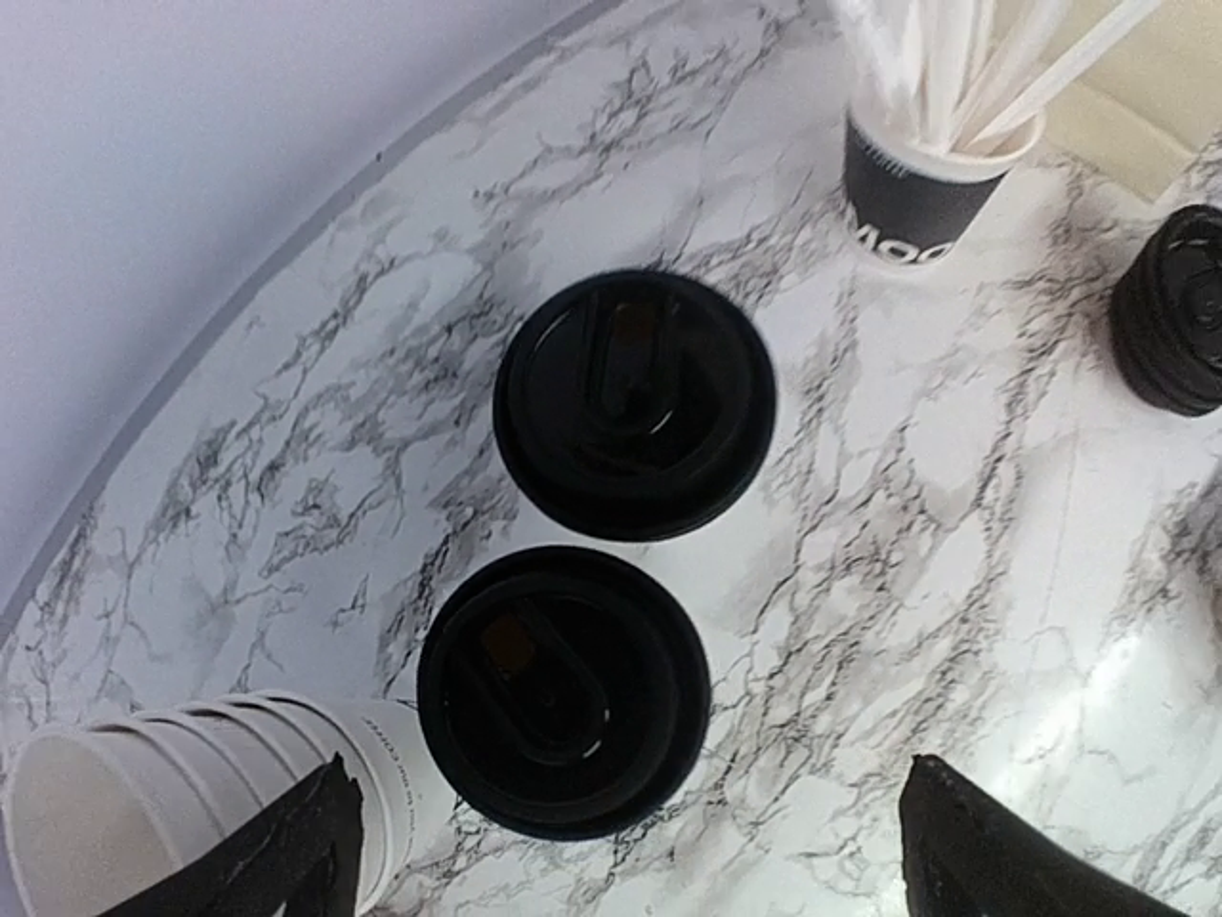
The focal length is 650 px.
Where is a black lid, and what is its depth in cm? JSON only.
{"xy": [634, 411], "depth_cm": 18.5}
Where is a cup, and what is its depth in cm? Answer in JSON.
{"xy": [913, 199], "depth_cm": 24.1}
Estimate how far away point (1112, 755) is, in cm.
23.4
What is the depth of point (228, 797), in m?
0.121
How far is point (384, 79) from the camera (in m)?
0.353
